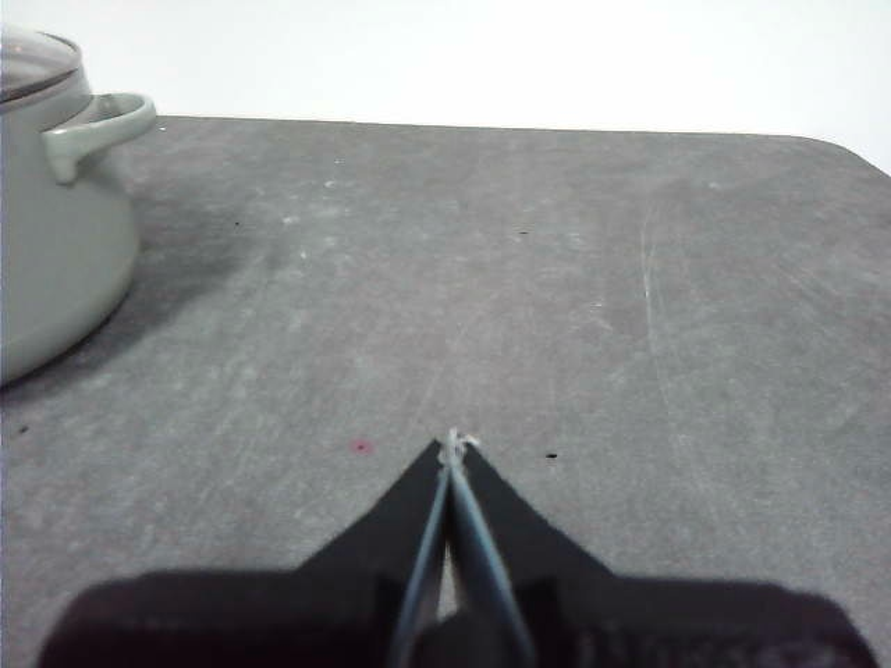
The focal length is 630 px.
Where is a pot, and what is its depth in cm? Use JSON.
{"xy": [70, 242], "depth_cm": 31.3}
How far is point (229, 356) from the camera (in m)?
0.352
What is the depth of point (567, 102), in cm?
70.8
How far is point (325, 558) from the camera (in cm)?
8.3
